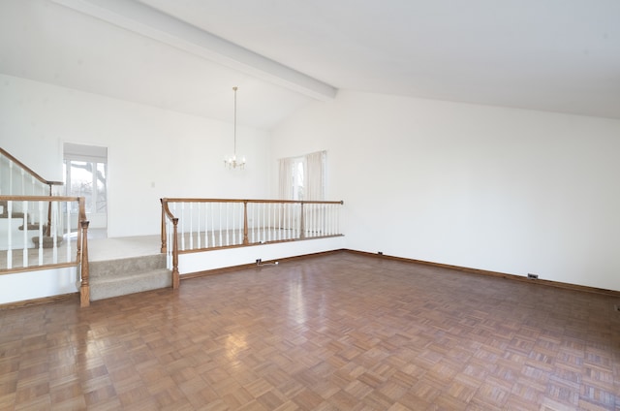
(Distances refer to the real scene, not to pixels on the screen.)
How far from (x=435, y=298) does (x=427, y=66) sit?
9.22ft

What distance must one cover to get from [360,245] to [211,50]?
192 inches

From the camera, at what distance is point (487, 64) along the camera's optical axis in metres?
2.79

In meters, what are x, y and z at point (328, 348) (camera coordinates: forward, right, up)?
(2.37, 0.15, -1.16)

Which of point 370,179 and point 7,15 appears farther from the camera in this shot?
point 370,179

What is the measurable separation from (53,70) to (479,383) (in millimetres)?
7416

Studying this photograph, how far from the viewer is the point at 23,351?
2297mm

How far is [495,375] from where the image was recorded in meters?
2.04

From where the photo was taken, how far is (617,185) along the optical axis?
3.95m

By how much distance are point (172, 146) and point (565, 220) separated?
7.77m

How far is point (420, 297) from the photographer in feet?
12.2

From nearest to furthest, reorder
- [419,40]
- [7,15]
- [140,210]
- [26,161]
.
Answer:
[419,40] → [7,15] → [26,161] → [140,210]

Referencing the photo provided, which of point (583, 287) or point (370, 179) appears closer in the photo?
point (583, 287)

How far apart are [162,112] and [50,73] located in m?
2.02

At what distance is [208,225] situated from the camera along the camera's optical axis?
7.55 meters

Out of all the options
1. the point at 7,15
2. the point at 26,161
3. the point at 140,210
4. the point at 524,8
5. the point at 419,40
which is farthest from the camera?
the point at 140,210

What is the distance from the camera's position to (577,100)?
10.8ft

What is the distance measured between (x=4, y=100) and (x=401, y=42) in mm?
6658

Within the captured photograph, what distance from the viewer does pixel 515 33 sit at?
207 centimetres

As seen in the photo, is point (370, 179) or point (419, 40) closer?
point (419, 40)

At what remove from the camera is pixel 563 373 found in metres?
2.08

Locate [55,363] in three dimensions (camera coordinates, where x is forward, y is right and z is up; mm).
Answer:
(2121, -1852, -1153)

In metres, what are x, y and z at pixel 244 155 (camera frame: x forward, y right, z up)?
(8.55, -1.92, 1.47)
